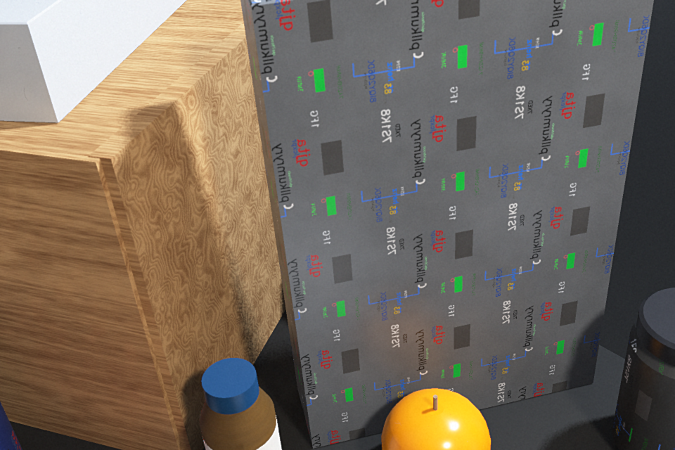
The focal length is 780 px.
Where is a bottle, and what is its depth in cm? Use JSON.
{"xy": [237, 409], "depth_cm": 42.3}
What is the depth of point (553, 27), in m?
0.377
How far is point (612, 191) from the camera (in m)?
0.442
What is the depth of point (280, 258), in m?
0.460
